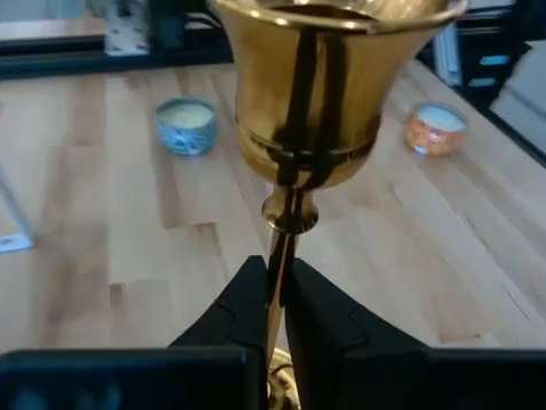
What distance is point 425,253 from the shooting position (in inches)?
13.03

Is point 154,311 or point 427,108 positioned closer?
point 154,311

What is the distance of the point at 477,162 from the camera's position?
1.403 feet

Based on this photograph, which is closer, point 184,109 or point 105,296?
point 105,296

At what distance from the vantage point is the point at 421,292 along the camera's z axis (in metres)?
0.30

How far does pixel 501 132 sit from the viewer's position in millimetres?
469

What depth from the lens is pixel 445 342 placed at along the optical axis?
27.5 centimetres

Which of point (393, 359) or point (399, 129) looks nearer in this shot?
point (393, 359)

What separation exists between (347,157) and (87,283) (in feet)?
0.84

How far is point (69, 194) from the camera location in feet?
1.06

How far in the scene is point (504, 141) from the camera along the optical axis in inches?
18.00

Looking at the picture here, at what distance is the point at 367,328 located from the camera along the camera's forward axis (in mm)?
66

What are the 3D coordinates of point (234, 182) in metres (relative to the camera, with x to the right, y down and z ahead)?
(-0.039, -0.022, 0.363)

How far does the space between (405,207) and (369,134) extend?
1.014 ft

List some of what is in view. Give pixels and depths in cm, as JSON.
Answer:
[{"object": "gold holder", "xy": [313, 84], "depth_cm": 6.4}]

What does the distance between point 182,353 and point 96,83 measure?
0.49 m

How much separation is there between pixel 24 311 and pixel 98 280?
2.09 inches

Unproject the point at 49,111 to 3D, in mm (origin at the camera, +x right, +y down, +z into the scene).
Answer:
(-254, -107, 396)
